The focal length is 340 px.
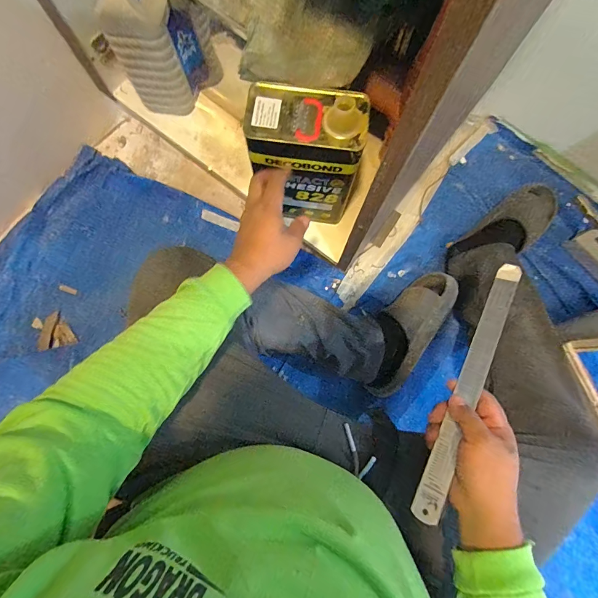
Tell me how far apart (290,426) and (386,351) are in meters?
0.288

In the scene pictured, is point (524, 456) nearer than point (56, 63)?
Yes

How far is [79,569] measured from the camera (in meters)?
0.191

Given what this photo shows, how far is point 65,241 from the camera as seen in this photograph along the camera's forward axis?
2.550ft

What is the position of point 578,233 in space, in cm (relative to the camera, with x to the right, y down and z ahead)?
(64.8, -15.2, 79.5)

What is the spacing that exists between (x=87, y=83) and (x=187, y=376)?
81.5 cm

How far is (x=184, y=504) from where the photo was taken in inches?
11.36

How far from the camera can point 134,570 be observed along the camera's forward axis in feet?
0.646

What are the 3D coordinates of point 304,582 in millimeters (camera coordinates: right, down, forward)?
(4, 191, 231)

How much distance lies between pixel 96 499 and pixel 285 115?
0.475 m

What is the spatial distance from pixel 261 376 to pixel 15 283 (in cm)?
65.9

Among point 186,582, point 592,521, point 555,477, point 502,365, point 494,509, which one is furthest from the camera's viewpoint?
point 592,521

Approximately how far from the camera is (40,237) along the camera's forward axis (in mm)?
764

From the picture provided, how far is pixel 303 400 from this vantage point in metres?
0.453

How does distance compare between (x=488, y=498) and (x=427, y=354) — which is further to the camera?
(x=427, y=354)

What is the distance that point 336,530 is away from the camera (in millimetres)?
262

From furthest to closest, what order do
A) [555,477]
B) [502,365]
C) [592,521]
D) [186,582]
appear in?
1. [592,521]
2. [502,365]
3. [555,477]
4. [186,582]

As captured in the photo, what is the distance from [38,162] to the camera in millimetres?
840

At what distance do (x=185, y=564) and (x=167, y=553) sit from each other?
0.044 ft

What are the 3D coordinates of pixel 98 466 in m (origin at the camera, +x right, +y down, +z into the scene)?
(-0.166, 0.138, 0.283)

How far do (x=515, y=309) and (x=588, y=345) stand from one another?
0.429 feet

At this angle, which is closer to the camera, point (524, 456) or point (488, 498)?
point (488, 498)

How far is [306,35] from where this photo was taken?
1.487ft
